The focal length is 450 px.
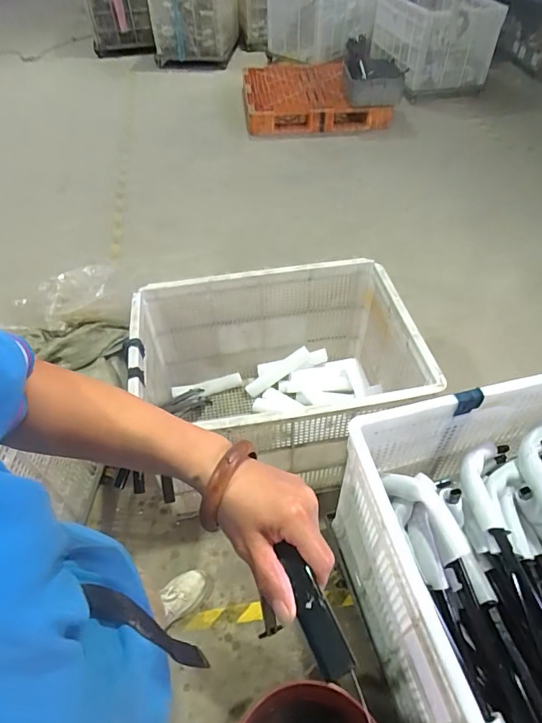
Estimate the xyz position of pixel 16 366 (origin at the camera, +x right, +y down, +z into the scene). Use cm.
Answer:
(-19.7, 0.4, 35.0)

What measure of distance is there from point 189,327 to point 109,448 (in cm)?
130.6

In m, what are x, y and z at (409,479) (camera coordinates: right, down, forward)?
(0.330, 0.281, 1.051)

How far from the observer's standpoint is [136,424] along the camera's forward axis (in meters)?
0.37

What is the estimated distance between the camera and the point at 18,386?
35.1cm

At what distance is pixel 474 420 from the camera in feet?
3.54

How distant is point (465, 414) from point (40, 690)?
0.99 meters

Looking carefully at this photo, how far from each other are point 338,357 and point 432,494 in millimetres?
863

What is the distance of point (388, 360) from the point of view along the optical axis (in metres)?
1.49

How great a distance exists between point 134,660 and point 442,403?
0.79 metres

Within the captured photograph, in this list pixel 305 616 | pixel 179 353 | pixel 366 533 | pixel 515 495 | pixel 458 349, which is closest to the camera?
pixel 305 616

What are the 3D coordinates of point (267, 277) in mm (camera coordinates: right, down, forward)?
(-11, -278, 1496)

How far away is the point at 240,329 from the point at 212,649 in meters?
1.02

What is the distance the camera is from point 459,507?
1.06 metres

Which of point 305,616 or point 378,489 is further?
point 378,489

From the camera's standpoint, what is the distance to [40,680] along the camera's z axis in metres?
0.24

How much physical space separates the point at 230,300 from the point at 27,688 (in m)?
1.39

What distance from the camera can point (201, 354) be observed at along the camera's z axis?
1.73 m

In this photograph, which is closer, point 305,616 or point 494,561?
point 305,616

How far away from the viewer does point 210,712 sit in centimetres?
111.6

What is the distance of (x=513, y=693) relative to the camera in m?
0.89

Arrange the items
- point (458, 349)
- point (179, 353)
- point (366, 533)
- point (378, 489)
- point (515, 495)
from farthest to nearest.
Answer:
point (458, 349) → point (179, 353) → point (515, 495) → point (366, 533) → point (378, 489)

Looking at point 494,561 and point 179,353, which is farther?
point 179,353
